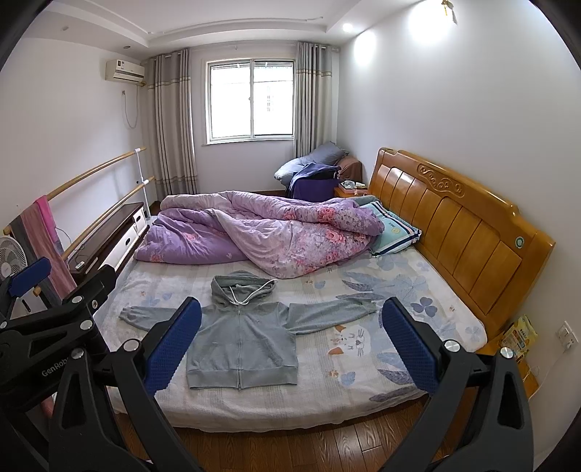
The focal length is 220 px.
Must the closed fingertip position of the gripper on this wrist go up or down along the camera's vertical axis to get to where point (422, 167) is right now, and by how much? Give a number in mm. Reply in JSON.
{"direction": "up", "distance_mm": 566}

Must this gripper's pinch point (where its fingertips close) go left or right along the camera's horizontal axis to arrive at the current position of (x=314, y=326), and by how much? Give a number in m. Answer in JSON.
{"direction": "right", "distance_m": 0.113}

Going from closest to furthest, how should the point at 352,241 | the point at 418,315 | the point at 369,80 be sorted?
1. the point at 418,315
2. the point at 352,241
3. the point at 369,80

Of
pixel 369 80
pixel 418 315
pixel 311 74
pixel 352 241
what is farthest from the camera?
pixel 311 74

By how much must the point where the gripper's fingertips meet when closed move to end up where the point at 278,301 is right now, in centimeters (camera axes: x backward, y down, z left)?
(-96.0, 28.8, 5.7)

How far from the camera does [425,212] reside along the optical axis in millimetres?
1397

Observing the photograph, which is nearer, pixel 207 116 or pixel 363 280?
pixel 363 280

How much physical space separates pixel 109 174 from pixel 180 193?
1406mm

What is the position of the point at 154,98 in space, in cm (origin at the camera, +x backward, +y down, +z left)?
(-257.0, -220.7, 215.1)

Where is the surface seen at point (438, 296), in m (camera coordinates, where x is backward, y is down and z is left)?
(-1.055, 0.348, -0.864)

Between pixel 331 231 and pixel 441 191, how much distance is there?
32.88 inches

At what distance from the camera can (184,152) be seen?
10.191ft

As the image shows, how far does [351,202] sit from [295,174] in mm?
1513

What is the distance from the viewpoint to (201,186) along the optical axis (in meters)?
3.491

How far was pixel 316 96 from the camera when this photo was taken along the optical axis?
3.029 metres

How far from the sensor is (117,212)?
87.06 inches

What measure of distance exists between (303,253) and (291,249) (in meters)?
0.079

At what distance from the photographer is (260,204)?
1.740 metres

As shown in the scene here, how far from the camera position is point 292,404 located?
64.6cm

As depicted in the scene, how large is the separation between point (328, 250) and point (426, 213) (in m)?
0.802

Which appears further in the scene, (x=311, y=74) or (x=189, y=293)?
(x=311, y=74)

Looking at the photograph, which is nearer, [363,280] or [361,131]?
[363,280]

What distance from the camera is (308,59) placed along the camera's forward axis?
269.7 centimetres

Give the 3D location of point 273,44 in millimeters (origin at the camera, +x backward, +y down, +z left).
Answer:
(-2587, -3066, 255)

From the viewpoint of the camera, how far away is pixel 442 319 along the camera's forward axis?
91.7cm

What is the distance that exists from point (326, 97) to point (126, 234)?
345.6 cm

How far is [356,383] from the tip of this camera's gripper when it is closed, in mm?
829
